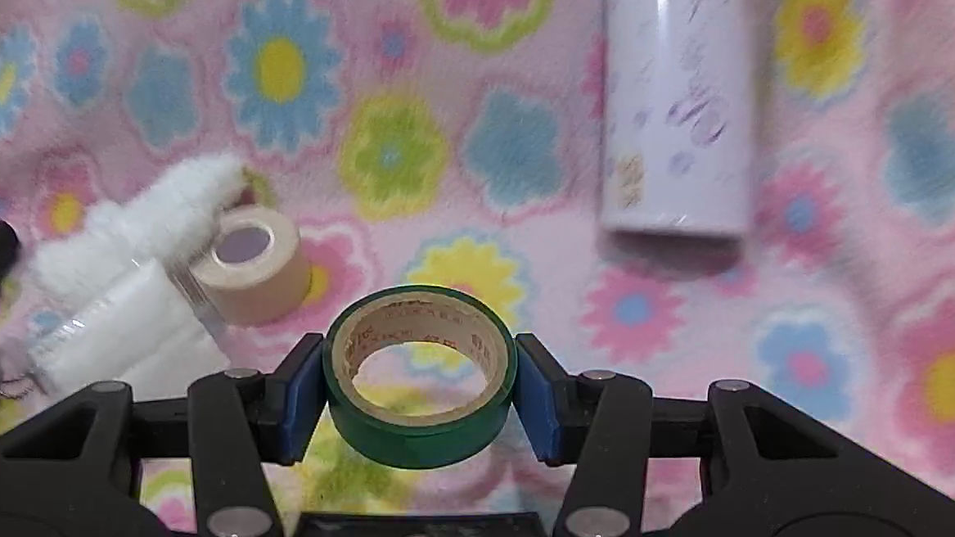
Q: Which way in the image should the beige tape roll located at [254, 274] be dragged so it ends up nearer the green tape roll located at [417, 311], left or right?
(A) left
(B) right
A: B
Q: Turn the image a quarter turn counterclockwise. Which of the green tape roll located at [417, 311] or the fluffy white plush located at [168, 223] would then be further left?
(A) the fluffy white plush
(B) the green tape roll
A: A
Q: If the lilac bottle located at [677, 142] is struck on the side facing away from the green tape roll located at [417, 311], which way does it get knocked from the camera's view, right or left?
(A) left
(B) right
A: A
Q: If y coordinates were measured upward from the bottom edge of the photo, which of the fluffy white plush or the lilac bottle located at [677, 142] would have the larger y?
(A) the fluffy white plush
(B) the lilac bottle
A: B
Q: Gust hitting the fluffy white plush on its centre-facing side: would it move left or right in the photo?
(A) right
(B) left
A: B
